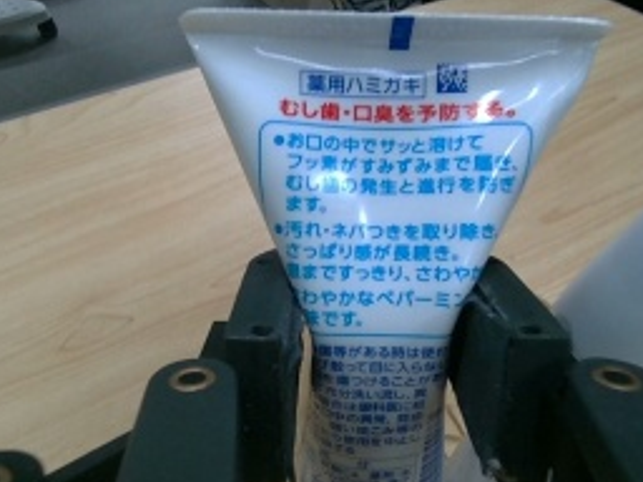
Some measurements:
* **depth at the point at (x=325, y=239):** 8.6 cm.
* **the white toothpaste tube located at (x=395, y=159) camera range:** 8.4 cm.
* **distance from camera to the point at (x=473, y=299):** 8.7 cm.
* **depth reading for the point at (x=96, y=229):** 27.7 cm.
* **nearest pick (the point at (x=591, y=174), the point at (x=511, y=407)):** The point at (x=511, y=407).
